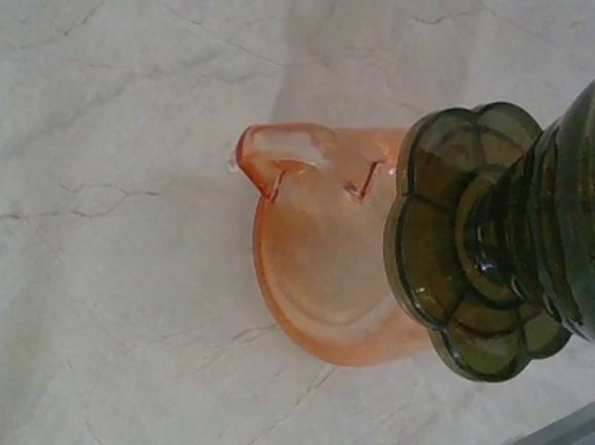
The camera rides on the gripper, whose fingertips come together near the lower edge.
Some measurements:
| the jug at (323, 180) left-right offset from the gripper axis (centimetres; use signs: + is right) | +0.4 |
